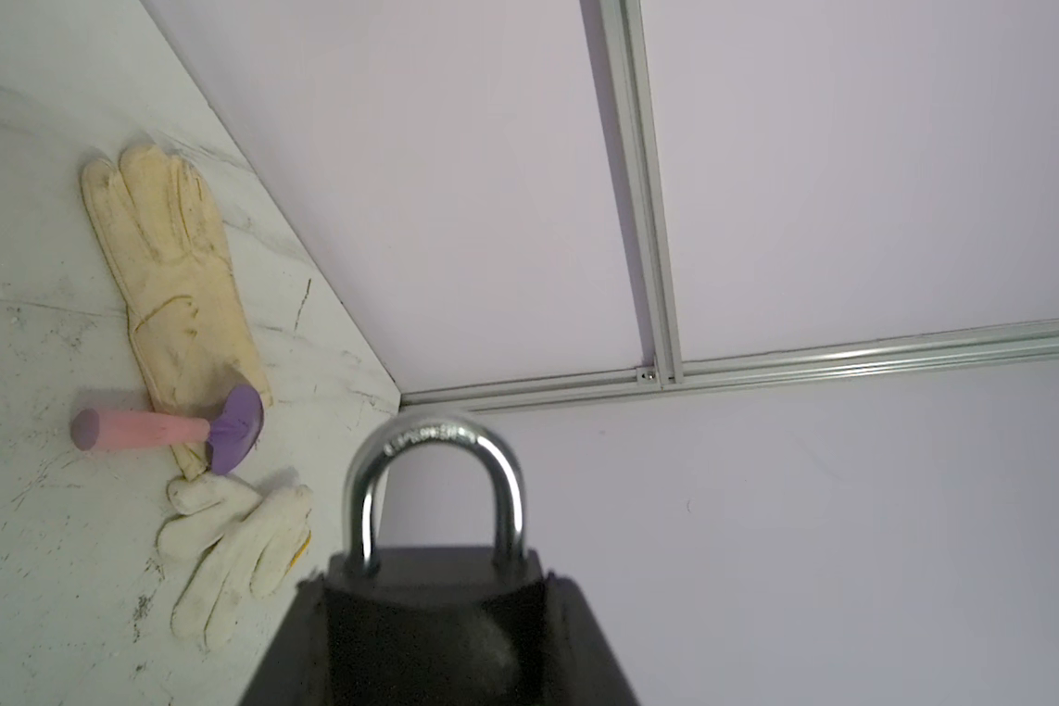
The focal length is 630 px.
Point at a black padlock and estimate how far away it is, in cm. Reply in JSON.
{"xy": [435, 615], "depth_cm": 8.7}
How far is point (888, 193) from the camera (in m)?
0.61
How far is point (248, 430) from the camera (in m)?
0.55
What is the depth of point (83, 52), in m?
0.47
